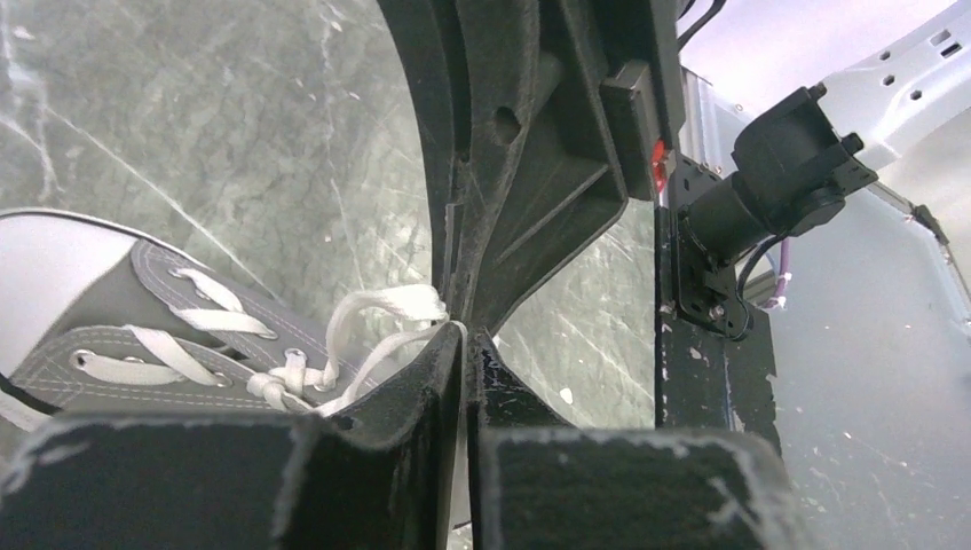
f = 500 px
Prompt: Work out how far the gripper fingertips are from the grey sneaker at (x=136, y=332).
[1] 30.0 cm
[2] 20.0 cm
[3] 13.3 cm
[4] 45.0 cm
Response: [3]

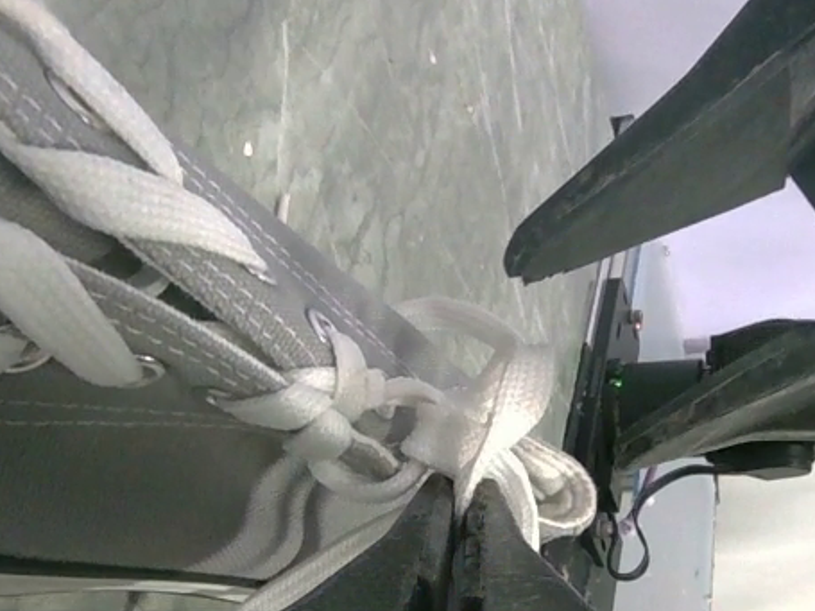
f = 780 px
Prompt: Work out how far the gripper fingertips are from the grey canvas sneaker at (x=85, y=393).
[1] 4.3 cm
[2] 6.8 cm
Response: [2]

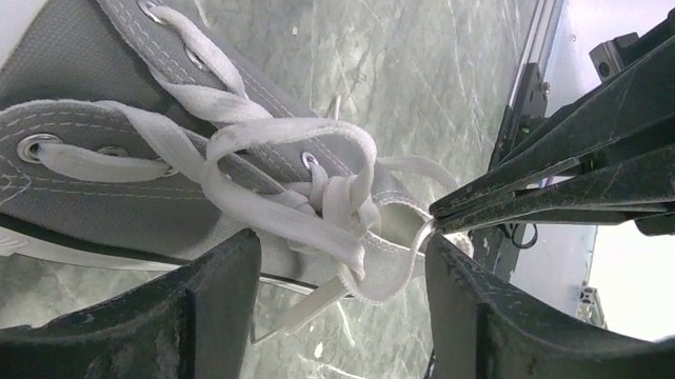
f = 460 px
Prompt: Work out how far the gripper fingertips are from the grey canvas sneaker at (x=114, y=146).
[1] 14.3 cm
[2] 1.8 cm
[3] 3.6 cm
[4] 7.2 cm
Response: [4]

